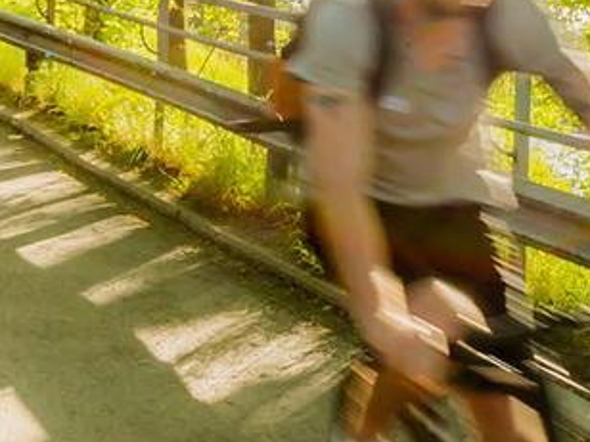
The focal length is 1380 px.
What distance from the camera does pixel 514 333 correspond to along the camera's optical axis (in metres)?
3.57

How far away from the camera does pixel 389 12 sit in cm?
359

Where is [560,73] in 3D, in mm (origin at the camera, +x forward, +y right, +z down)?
(3716, 686, -385)

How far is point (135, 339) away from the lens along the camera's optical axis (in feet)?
23.6

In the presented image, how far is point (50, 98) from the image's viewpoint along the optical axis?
1298 cm

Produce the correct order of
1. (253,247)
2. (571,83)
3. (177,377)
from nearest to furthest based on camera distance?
1. (571,83)
2. (177,377)
3. (253,247)

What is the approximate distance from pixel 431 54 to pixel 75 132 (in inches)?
343

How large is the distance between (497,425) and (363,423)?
1.85ft

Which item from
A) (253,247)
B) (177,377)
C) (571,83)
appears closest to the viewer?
(571,83)

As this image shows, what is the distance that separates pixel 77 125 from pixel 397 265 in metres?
8.79

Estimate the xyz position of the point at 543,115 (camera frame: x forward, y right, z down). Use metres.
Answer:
(30.11, 5.21, -2.23)

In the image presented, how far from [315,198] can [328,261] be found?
316 mm

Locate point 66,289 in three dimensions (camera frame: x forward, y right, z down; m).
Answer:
(7.94, -1.33, 0.40)

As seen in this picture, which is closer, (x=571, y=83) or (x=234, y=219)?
(x=571, y=83)

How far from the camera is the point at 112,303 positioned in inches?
306

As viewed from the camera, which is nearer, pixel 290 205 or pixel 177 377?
pixel 177 377

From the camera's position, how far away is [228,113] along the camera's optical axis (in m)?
9.56

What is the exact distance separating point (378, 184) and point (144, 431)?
2.60 m

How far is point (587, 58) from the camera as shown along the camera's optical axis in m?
3.75

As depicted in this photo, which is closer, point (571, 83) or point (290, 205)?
point (571, 83)

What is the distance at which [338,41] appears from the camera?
3.56 meters

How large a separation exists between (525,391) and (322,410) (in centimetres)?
299

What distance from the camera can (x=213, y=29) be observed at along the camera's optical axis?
20.9 metres
